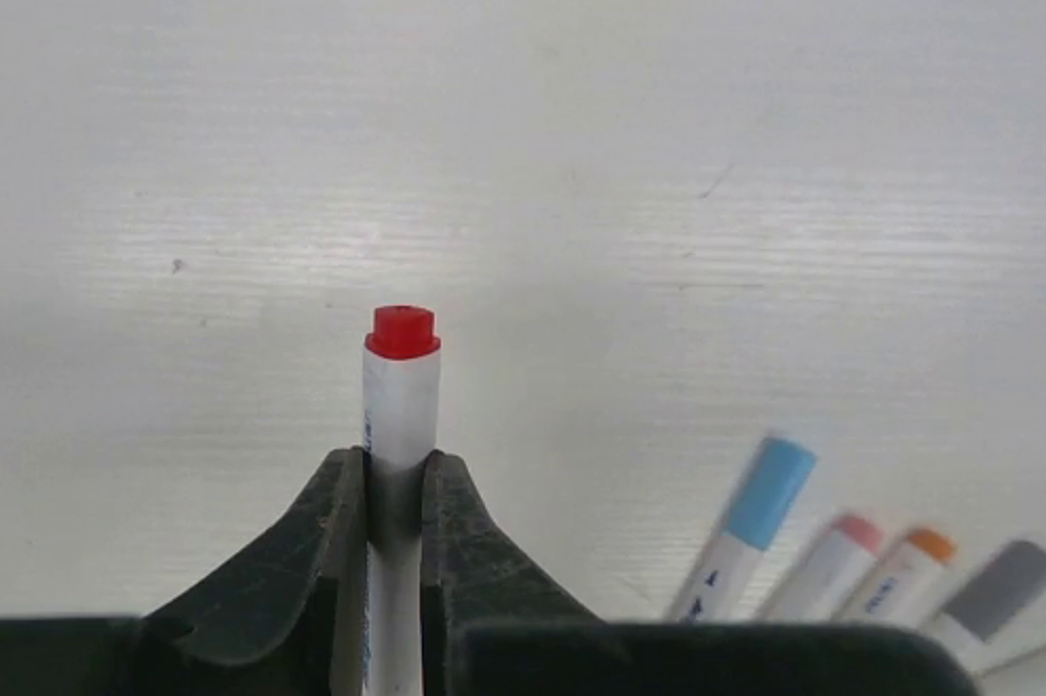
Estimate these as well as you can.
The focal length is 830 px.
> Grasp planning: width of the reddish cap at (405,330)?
1.0cm
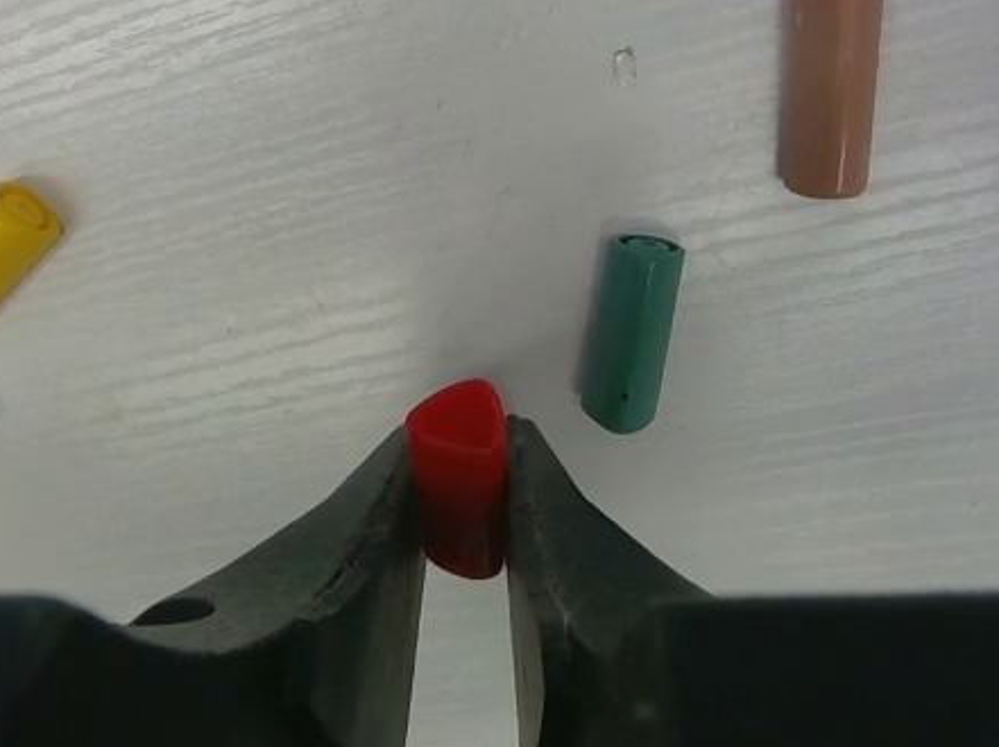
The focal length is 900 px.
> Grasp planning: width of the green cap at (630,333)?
1.2cm
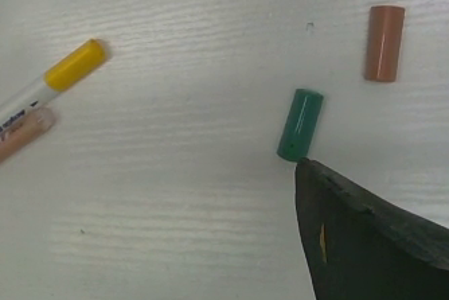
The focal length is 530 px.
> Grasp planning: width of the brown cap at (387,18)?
1.2cm
